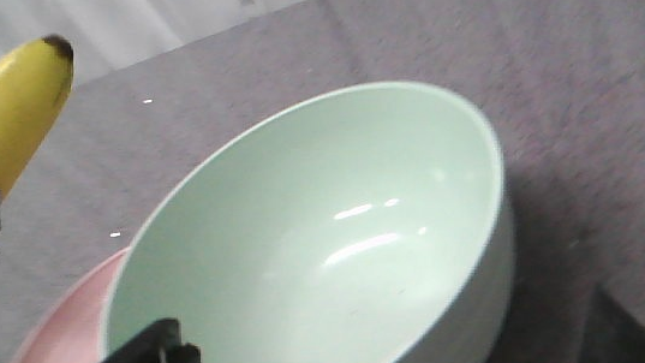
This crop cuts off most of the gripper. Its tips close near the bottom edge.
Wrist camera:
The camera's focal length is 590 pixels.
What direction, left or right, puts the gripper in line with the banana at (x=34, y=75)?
Left
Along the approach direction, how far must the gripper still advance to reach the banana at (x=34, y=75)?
~175 mm
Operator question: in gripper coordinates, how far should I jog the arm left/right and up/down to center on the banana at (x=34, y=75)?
Left: 159 mm, up: 26 mm
